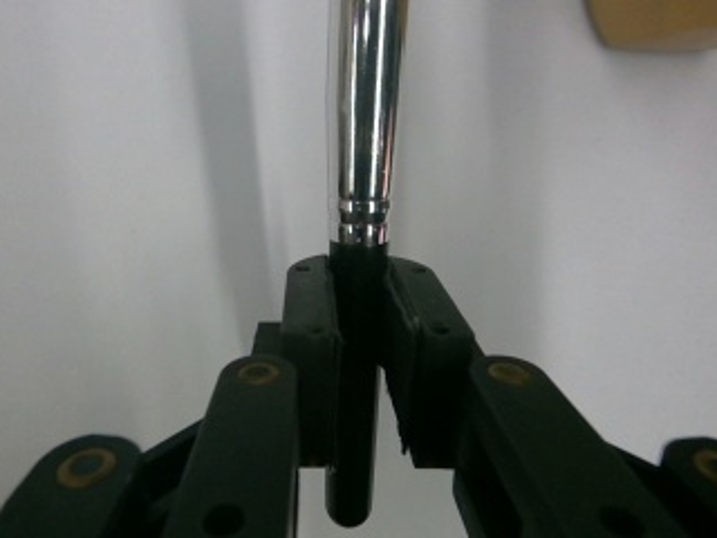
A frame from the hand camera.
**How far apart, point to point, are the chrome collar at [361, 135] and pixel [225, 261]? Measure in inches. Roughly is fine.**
3 in.

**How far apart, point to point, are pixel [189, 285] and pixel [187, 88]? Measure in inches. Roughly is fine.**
2 in.

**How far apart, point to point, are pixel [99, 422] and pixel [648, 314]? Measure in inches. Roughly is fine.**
7 in.

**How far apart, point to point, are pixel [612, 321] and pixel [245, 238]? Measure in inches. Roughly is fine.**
5 in.

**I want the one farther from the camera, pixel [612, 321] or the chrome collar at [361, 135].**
Pixel [612, 321].

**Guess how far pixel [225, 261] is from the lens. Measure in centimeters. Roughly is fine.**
13 cm.

